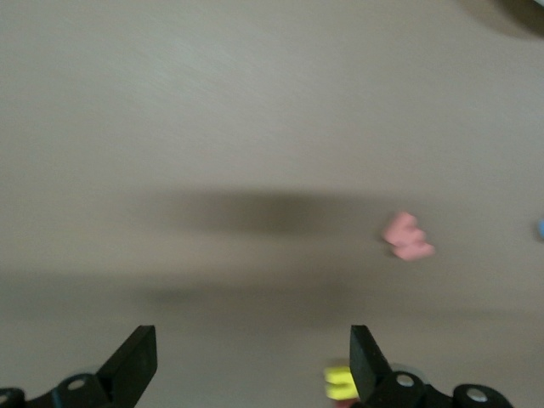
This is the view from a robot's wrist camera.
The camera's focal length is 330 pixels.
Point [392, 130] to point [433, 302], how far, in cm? Roughly 13.9 cm
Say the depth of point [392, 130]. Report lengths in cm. Roughly 23.1 cm
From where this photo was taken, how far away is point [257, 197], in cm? Roughly 23.4 cm
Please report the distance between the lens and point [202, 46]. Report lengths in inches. Roughly 8.4 in
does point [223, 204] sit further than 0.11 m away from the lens Yes
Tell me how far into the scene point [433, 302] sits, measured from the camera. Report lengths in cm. Roughly 25.9 cm
